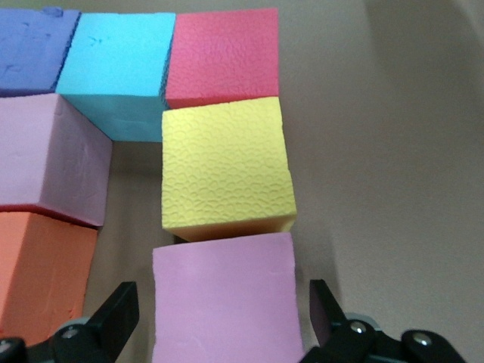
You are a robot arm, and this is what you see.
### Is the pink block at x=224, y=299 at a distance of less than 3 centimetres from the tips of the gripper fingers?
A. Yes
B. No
B.

